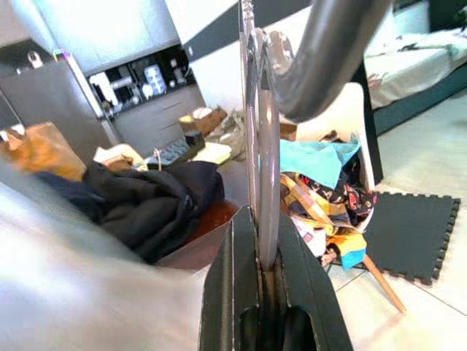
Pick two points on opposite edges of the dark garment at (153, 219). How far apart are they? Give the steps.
Physical size ≈ 17.4 cm
Opposite edges: (153, 171), (153, 262)
Apparent size = 262 − 171 = 91 px
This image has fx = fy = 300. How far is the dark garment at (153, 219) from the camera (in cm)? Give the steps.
Distance = focal length × physical size / apparent size = 300 × 17.4 / 91 = 57.4 cm
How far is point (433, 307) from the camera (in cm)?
103.7
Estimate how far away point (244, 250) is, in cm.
7.5
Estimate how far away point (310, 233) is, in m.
0.71
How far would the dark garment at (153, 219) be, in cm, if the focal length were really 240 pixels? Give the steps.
Distance = focal length × physical size / apparent size = 240 × 17.4 / 91 = 45.9 cm
